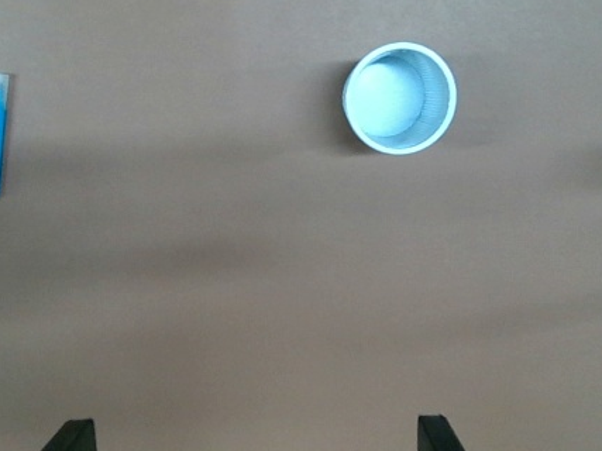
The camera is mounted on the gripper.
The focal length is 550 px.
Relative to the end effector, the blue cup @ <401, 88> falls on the right.
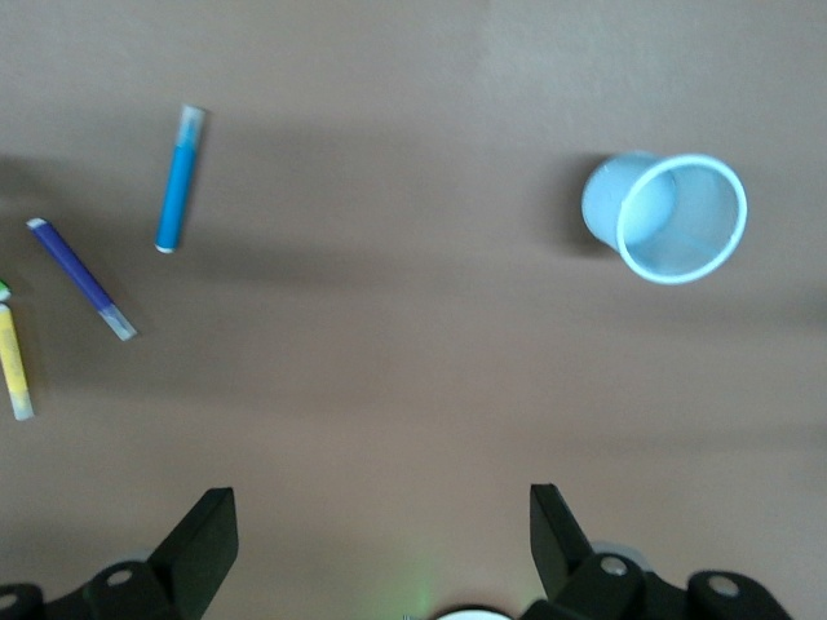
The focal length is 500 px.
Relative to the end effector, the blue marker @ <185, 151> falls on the left.
